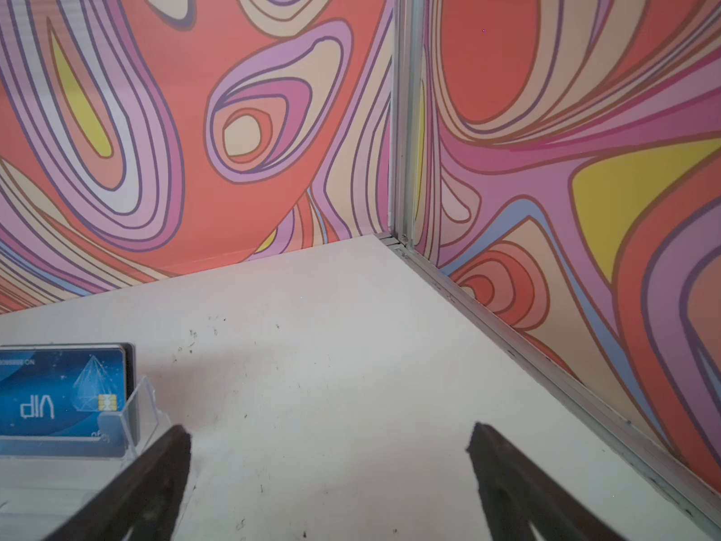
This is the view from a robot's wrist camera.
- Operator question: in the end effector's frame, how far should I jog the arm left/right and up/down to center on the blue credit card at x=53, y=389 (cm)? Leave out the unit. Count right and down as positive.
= [-15.0, 4.5]
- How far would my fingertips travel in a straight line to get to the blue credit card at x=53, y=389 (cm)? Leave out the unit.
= 16.9
